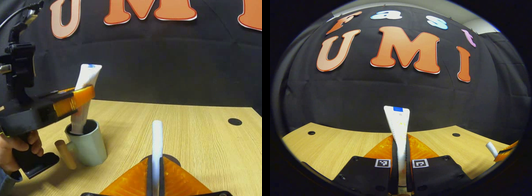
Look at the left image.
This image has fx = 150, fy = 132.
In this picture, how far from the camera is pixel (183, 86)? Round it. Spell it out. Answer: Fifty-three centimetres.
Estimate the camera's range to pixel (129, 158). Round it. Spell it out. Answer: Twenty-nine centimetres.
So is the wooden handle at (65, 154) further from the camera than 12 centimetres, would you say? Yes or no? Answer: Yes.
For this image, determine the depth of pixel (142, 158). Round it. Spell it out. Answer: Twenty-nine centimetres.
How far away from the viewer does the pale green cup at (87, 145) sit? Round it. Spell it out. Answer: Twenty-five centimetres.
